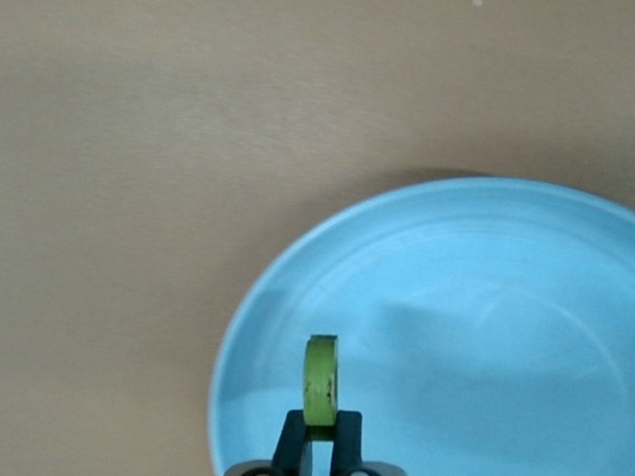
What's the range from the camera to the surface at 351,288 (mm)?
It's 196 mm away.
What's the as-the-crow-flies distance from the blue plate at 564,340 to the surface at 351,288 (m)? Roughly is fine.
Just about 0.08 m.
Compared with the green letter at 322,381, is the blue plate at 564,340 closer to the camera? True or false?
false
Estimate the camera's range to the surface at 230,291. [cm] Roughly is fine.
It's about 22 cm away.
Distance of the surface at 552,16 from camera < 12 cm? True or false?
false
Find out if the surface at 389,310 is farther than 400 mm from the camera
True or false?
false
